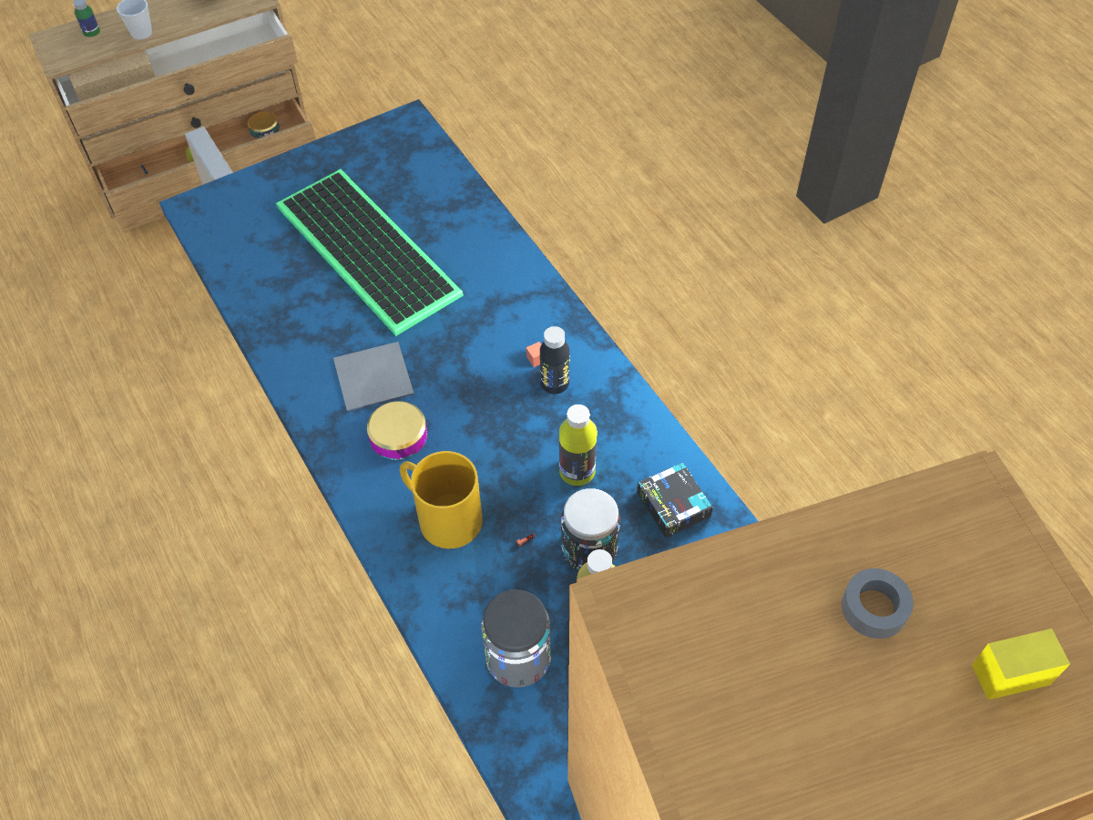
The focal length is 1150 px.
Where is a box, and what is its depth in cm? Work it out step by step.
Location: (674, 499)
Edges: (658, 473), (691, 525)
Size in pixels = sqrt((691 - 658)^2 + (525 - 473)^2) = 62 px
Physical size: about 8.7 cm
Distance = focal length * physical size / size in pixels = 1150 * 8.7 / 62 = 161.4 cm
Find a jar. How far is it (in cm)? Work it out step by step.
Location: (516, 638)
Edges: (483, 639), (550, 637)
Size in pixels = sqrt((550 - 483)^2 + (639 - 637)^2) = 67 px
Physical size: about 8.1 cm
Distance = focal length * physical size / size in pixels = 1150 * 8.1 / 67 = 139.0 cm
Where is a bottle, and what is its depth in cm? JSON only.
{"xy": [554, 361], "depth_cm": 165.7}
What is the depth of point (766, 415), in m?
2.834
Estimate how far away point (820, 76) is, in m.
3.549
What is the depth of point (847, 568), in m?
0.957
